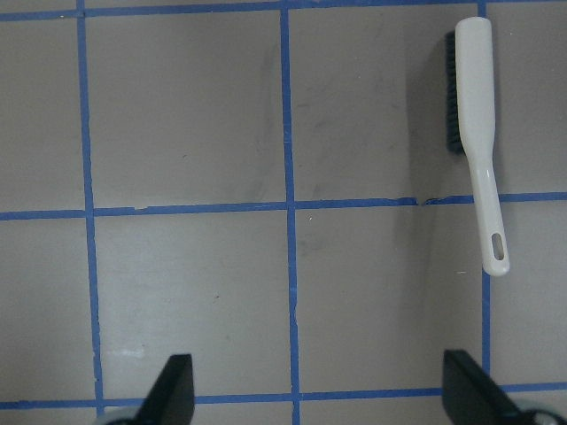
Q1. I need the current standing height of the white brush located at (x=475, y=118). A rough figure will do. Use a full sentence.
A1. The white brush located at (x=475, y=118) stands 9 cm high.

